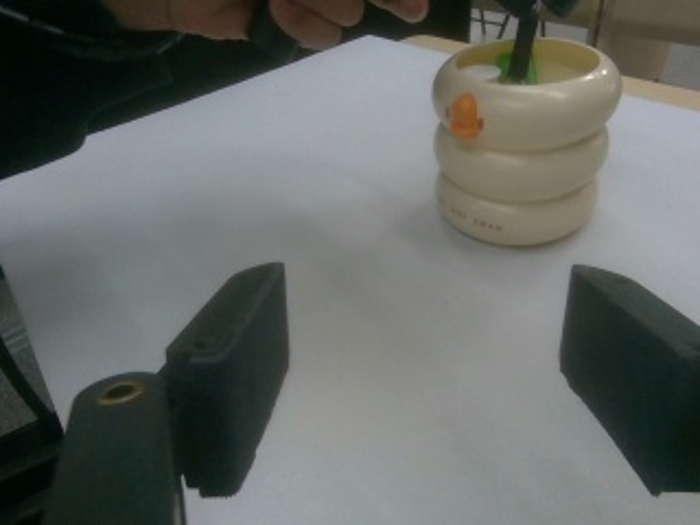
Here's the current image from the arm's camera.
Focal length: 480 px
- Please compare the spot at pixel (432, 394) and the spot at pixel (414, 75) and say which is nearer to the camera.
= spot at pixel (432, 394)
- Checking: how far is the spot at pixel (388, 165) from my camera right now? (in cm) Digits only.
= 38.3
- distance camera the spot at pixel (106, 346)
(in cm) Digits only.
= 27.3
